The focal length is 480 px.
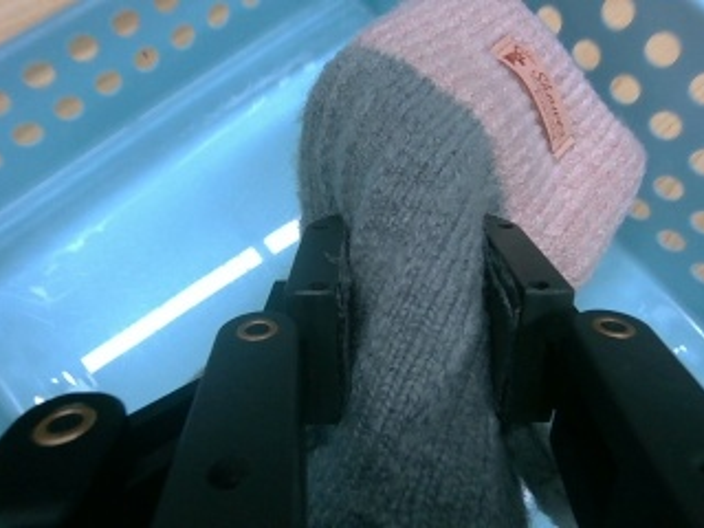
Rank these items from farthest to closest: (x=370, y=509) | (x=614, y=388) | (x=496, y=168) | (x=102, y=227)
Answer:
(x=102, y=227)
(x=496, y=168)
(x=370, y=509)
(x=614, y=388)

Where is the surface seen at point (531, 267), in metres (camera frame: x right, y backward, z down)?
(0.033, -0.086, 0.001)

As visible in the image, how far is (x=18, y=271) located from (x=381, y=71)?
0.459 feet

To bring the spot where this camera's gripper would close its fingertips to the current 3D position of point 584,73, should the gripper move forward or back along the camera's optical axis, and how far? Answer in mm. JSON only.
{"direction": "forward", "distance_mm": 22}

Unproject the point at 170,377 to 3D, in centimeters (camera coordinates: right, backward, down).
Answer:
(-5.9, -16.0, 3.7)

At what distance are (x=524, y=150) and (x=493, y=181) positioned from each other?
0.016 meters

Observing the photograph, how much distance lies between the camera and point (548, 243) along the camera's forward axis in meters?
0.121

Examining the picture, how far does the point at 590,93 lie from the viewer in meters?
0.135

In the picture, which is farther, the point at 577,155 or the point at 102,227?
the point at 102,227

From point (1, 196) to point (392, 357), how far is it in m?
0.152

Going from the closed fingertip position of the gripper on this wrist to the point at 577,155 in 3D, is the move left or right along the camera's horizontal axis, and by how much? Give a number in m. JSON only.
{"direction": "right", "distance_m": 0.051}

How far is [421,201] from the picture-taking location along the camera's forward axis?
9.8 cm

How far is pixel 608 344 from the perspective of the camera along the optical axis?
0.070 meters

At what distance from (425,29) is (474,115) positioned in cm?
3.1

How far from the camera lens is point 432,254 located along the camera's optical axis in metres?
0.094

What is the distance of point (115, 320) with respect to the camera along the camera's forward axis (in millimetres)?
164

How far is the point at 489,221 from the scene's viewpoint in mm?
104

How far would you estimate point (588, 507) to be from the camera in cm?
6.4

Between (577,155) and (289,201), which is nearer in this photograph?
(577,155)

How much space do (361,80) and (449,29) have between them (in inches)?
1.16

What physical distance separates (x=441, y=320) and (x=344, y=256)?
0.023 metres

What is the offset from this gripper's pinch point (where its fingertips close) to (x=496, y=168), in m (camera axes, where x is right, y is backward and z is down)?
(0.023, -0.004, -0.018)

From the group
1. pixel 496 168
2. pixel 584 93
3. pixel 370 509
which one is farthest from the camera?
pixel 584 93

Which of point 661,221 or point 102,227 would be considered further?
point 102,227

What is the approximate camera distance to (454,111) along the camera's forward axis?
0.108 m

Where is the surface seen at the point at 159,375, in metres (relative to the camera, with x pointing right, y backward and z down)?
(-0.063, -0.160, 0.037)

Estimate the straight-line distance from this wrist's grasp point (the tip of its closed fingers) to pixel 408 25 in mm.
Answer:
60
